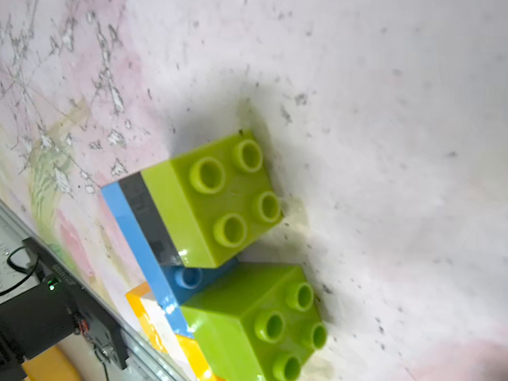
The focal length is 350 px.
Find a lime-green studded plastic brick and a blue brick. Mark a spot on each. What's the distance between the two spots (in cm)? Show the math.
Lime-green studded plastic brick: pixel (255, 321), depth ≈ 11.1 cm
Blue brick: pixel (176, 285), depth ≈ 13.1 cm
Offset in the image plane ≈ 3.3 cm
Depth offset = 13.1 − 11.1 = 2.0 cm
Distance = √(offset in the image plane² + depth offset²) = √(3.3² + 2.0²) = 3.9 cm
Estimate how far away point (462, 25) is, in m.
0.067
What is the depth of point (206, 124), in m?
0.126
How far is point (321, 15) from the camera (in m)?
0.082
